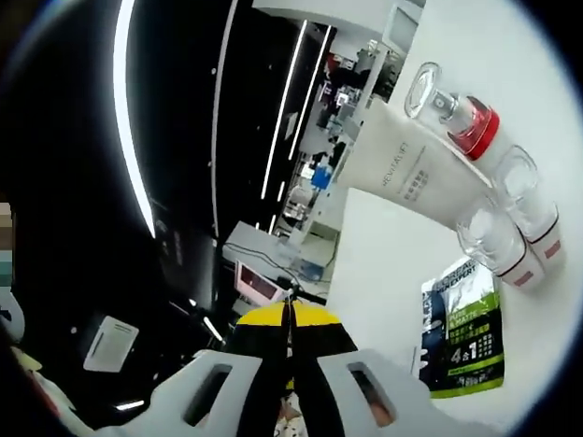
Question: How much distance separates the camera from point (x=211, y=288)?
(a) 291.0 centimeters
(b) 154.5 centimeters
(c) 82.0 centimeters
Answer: (c)

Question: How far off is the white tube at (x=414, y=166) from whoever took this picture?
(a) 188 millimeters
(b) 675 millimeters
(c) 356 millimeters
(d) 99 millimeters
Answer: (d)

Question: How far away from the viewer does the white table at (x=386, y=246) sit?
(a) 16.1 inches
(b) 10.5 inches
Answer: (a)

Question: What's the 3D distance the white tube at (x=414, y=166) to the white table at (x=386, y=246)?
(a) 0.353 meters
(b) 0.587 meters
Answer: (a)

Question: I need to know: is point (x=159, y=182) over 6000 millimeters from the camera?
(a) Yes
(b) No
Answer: (b)

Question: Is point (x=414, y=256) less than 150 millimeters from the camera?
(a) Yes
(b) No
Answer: (b)

